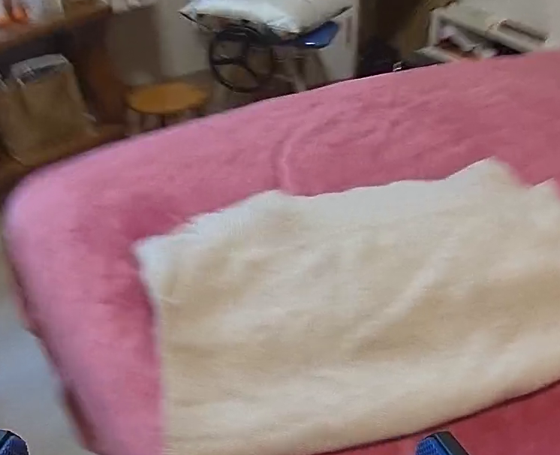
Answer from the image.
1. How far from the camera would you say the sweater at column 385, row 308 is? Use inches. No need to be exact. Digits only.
14
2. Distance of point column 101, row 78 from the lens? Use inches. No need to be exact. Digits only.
53
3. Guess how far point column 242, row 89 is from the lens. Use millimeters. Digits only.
1270
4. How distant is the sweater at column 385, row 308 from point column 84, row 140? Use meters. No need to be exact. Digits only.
1.26
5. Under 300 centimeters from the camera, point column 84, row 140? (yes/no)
yes
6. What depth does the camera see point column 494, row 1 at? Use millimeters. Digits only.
1778
